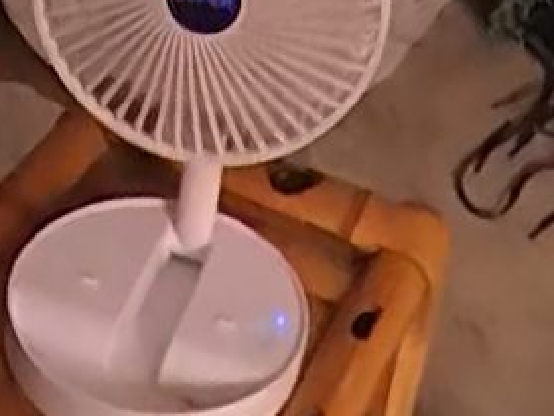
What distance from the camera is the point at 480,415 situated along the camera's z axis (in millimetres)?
995

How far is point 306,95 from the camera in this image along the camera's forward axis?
0.56 metres

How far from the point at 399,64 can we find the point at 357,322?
0.64m

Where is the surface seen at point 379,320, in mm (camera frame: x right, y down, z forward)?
(58, 64, 718)

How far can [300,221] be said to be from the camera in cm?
77.8

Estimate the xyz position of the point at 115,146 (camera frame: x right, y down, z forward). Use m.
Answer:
(-0.104, -0.039, 0.792)

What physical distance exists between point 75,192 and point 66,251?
5.7 cm

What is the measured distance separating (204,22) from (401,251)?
26.3cm

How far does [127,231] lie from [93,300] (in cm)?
5.7

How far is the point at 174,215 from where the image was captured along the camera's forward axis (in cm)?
73.7

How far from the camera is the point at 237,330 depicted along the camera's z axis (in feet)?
2.16

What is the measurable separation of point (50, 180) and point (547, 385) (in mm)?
472

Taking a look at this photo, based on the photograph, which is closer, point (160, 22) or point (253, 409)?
point (160, 22)

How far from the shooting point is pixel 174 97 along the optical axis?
22.60 inches

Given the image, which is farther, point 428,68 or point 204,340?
point 428,68

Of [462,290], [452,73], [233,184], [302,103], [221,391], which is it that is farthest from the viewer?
[452,73]

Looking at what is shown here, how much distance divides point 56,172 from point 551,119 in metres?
0.65

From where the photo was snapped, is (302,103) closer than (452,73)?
Yes

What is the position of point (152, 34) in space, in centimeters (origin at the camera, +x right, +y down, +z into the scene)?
(-5.7, -8.0, 56.7)

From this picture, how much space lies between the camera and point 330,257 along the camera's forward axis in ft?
2.53

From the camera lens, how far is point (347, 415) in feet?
2.18

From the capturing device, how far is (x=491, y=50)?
4.354 feet

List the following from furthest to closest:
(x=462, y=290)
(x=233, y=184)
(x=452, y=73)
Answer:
1. (x=452, y=73)
2. (x=462, y=290)
3. (x=233, y=184)
